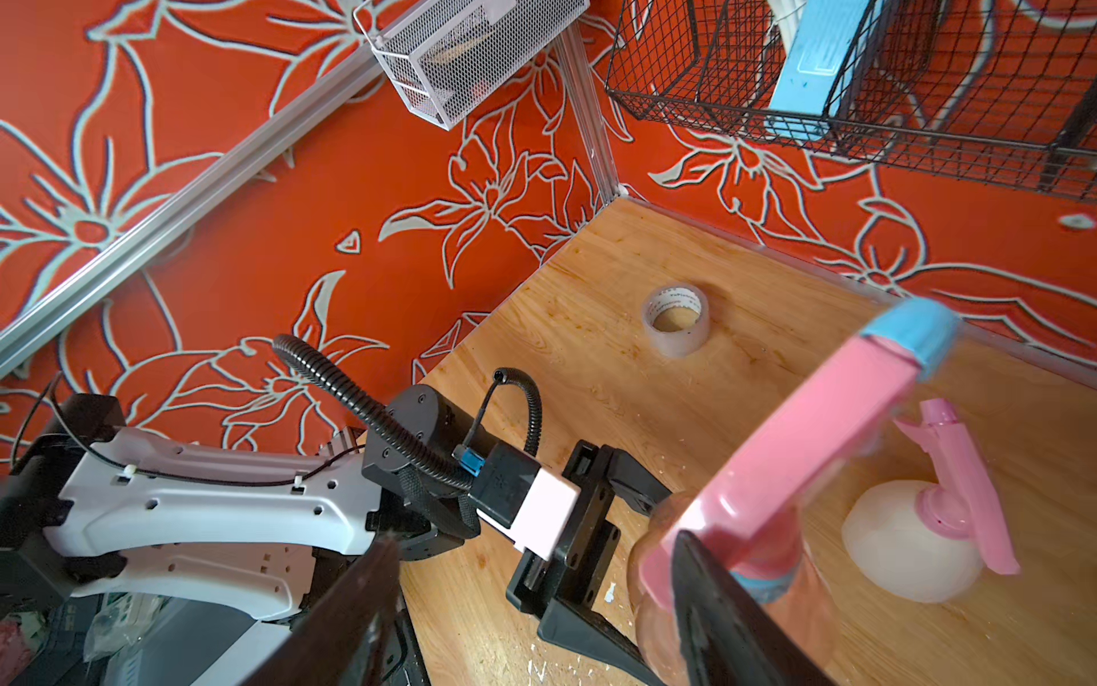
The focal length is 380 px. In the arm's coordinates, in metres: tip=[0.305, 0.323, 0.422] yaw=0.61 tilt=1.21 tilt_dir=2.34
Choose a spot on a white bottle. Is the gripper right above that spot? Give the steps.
White bottle: pixel (923, 532)
Where the gripper would land: (695, 658)
Gap right in the image ≈ 0.181 m
Gap up in the image ≈ 0.058 m
Image right, in the arm's axes = (cos(yaw), sin(yaw)) = (cos(0.61), sin(0.61)) = (0.820, 0.573)
Image up, in the arm's axes = (-sin(yaw), cos(yaw)) = (-0.573, 0.820)
Move = gap right * image right + gap up * image up = 0.181 * (0.820, 0.573) + 0.058 * (-0.573, 0.820) = (0.115, 0.151) m
Goal = tip + move = (0.305, 0.323) + (0.115, 0.151) = (0.420, 0.474) m
Length of the move = sqrt(0.115^2 + 0.151^2) = 0.190 m
Lined up (within 0.02 m)? 0.190 >= 0.02, so no
